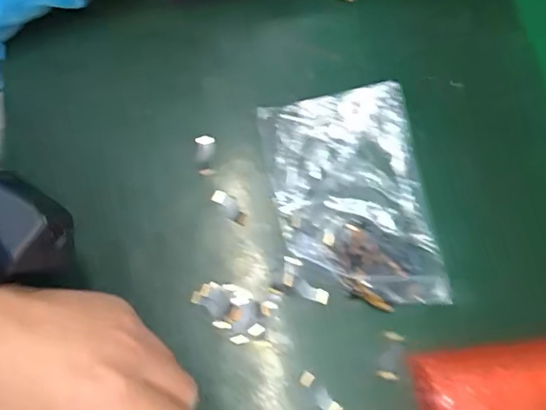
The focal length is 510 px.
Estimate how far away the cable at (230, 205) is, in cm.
34.3
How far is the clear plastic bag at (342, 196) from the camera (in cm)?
33.9
